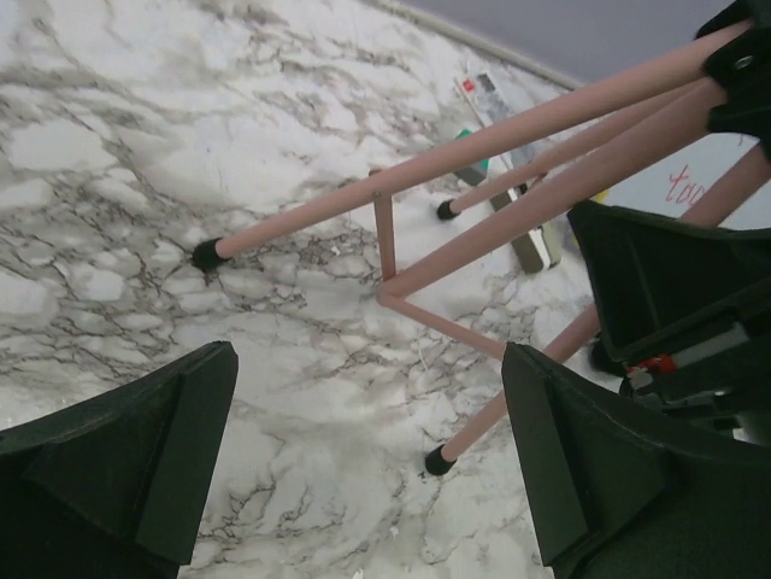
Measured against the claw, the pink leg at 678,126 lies right.
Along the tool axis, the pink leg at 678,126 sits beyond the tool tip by 0.084 meters.
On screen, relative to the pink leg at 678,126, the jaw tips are lower.
